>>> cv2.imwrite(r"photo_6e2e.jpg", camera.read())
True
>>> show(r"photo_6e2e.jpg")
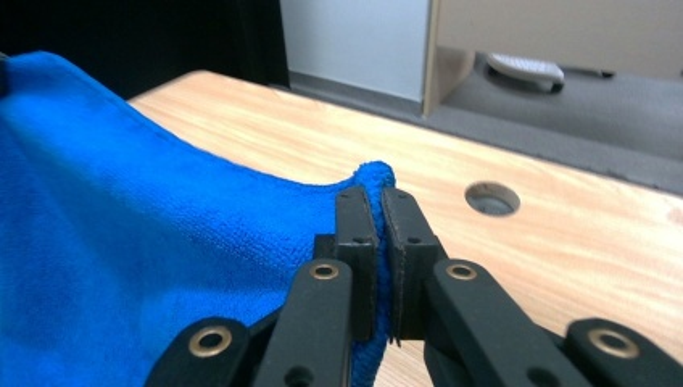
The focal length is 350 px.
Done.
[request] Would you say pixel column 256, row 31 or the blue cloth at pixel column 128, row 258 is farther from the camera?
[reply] Pixel column 256, row 31
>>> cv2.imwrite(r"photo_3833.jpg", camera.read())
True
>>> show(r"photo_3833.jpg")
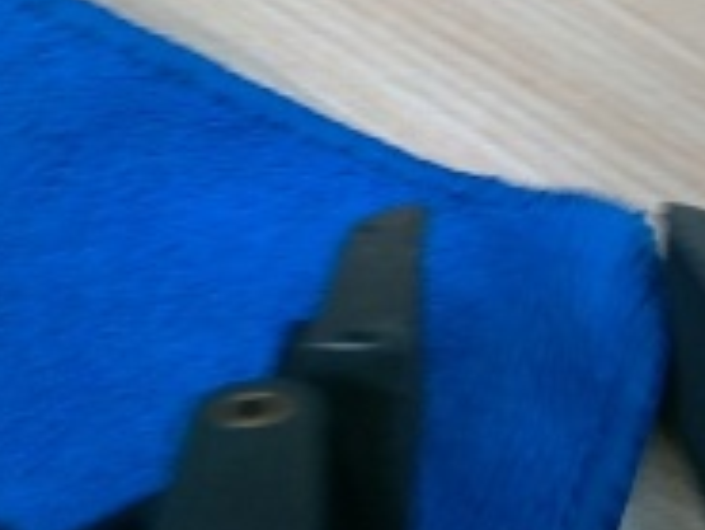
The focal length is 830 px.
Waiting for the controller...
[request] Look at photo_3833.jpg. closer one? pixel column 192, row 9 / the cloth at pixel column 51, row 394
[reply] The cloth at pixel column 51, row 394
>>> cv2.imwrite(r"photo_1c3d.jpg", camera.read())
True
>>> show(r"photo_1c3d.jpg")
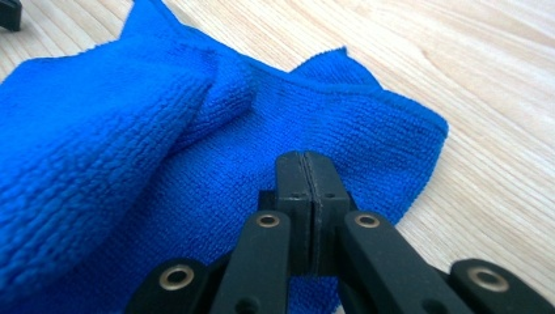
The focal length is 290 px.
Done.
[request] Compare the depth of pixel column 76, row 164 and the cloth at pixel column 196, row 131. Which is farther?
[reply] The cloth at pixel column 196, row 131
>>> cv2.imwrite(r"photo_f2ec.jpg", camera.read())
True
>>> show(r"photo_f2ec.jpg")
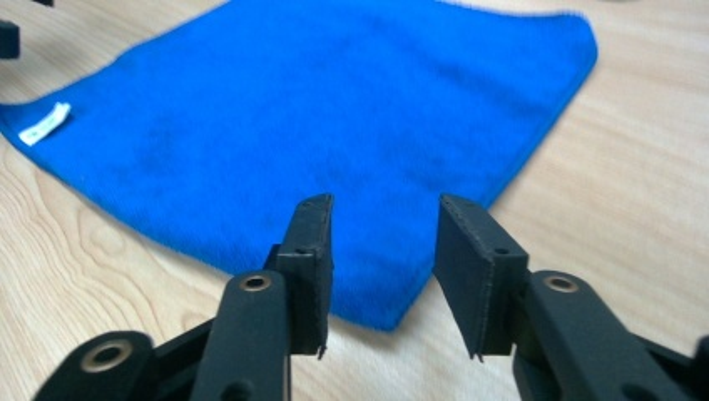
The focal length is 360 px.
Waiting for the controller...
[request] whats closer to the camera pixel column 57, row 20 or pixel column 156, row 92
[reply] Pixel column 156, row 92
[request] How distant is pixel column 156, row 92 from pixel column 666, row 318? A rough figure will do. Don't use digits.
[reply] One foot
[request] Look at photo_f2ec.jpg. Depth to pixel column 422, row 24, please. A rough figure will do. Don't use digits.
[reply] One foot
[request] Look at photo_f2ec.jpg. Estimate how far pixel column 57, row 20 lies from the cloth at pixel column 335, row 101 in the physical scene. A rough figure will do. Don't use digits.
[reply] One foot
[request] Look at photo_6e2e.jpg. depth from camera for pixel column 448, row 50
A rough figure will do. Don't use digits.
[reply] Five feet
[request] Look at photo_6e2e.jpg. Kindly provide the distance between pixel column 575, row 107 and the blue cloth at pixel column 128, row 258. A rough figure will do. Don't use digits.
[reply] Six feet
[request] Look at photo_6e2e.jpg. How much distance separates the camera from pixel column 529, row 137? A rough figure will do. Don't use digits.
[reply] Five feet
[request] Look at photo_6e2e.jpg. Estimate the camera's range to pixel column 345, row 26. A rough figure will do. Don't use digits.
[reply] Five feet
